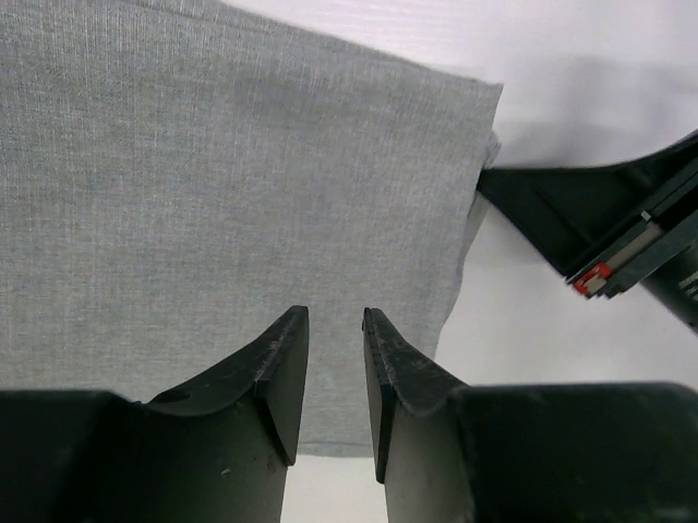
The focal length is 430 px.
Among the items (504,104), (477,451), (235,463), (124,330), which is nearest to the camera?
(477,451)

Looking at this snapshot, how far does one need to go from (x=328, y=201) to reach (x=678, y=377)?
0.411 meters

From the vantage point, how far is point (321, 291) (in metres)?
0.260

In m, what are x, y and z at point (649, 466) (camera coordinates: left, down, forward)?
(-0.022, 0.014, 0.031)

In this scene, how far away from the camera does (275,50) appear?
0.694 ft

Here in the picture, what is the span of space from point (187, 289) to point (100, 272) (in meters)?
0.042

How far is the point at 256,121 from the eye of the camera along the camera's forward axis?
0.218 meters

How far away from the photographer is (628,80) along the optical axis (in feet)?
0.955

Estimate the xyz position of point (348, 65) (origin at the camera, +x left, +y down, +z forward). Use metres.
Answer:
(0.002, -0.108, 0.226)

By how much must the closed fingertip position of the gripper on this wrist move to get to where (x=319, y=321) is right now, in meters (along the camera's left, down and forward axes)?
(0.015, 0.018, 0.117)

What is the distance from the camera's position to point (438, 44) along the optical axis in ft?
0.785

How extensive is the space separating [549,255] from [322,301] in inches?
5.34

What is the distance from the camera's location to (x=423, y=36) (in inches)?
9.25

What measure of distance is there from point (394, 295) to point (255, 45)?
0.164m

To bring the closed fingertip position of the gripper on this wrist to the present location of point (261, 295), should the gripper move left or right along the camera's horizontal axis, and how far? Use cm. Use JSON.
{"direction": "left", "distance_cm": 4.7}

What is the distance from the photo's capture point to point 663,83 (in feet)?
0.991

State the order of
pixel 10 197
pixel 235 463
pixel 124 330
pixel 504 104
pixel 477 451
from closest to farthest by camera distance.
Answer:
pixel 477 451 → pixel 235 463 → pixel 10 197 → pixel 124 330 → pixel 504 104

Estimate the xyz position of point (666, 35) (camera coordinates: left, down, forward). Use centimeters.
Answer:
(-21.5, -15.9, 28.9)

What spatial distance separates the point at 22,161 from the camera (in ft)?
0.620

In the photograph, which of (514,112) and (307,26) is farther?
(514,112)

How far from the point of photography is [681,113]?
0.316m

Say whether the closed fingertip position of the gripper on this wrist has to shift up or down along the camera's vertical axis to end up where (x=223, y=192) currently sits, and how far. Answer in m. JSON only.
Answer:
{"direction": "up", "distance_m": 0.056}

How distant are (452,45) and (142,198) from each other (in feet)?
0.620

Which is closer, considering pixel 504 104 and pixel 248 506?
pixel 248 506

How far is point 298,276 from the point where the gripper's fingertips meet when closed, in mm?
106

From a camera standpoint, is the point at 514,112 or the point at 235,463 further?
the point at 514,112

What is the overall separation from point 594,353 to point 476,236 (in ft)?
0.581
